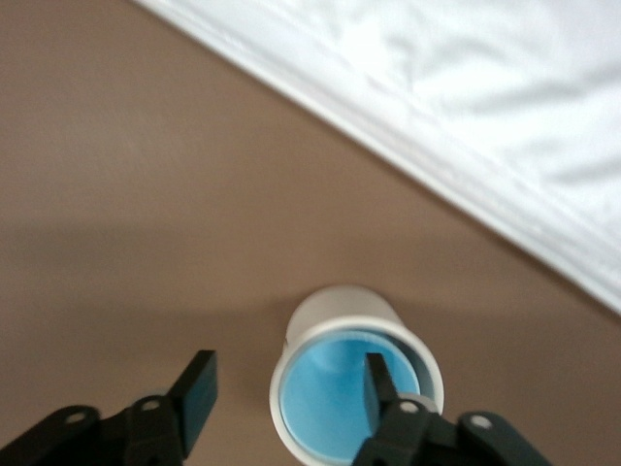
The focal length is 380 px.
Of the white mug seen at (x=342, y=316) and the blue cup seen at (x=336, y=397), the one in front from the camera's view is the white mug.
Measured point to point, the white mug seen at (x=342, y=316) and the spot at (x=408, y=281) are 10.0cm apart.
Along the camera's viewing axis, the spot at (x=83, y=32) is 25.9cm out.
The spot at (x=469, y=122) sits 26.3cm from the camera.
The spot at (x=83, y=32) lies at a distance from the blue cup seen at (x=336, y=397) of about 30.4cm.
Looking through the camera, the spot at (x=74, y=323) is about 28.6cm away.
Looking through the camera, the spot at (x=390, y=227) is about 27.6cm away.
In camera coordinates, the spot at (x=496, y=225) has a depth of 27.1cm.
